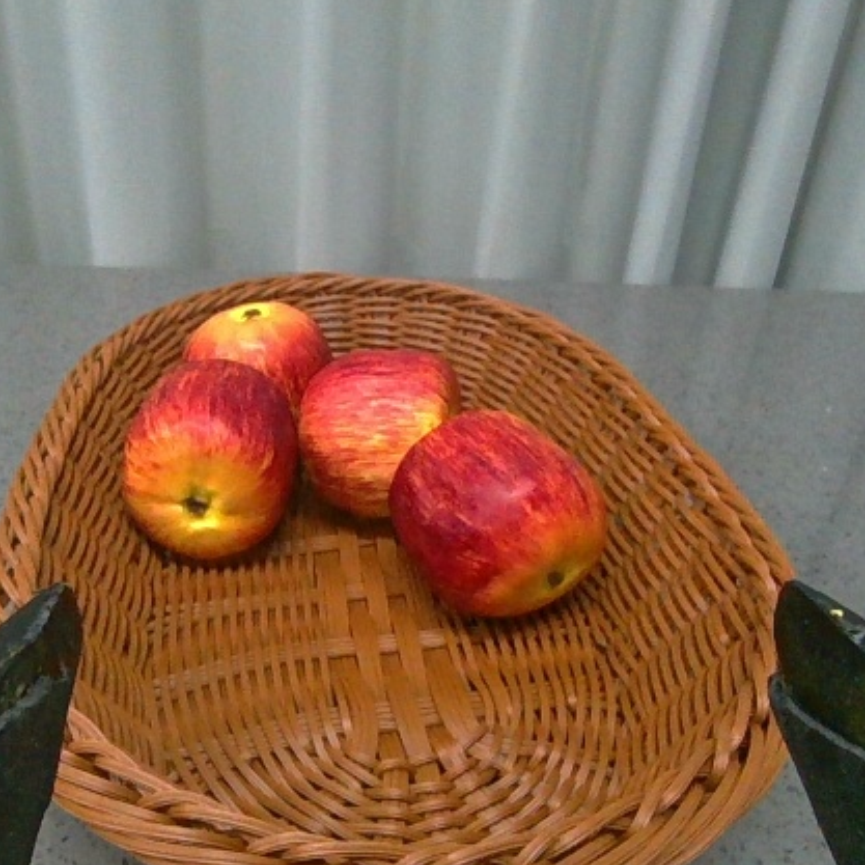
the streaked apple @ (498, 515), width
0.064 m
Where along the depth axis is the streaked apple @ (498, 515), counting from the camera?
0.264 m
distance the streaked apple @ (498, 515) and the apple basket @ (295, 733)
0.092 m
